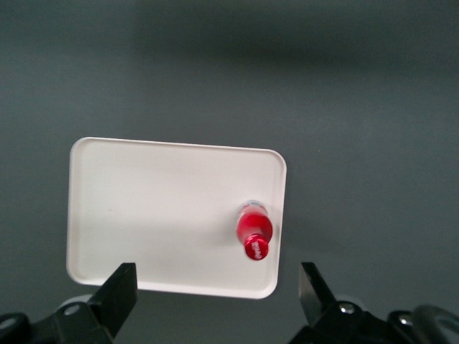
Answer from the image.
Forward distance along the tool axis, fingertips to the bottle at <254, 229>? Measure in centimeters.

18 cm more.

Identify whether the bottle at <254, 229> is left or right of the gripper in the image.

The bottle at <254, 229>? right.

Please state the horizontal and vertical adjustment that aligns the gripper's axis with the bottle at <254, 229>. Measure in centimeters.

Go 3 cm right and 4 cm down.

